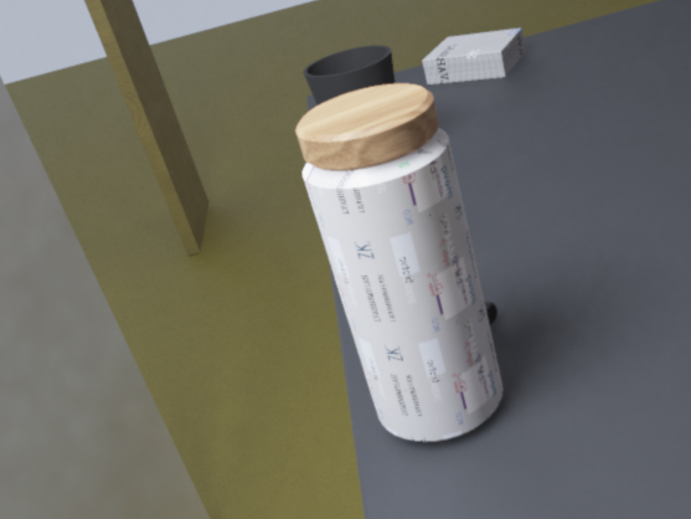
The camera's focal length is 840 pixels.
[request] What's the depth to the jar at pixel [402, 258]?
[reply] 32.7cm
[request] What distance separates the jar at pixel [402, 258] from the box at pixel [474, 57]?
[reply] 53.6cm
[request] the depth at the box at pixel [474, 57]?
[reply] 81.5cm
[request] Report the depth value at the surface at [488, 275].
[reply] 49.4cm
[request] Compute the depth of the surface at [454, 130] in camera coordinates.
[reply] 71.9cm
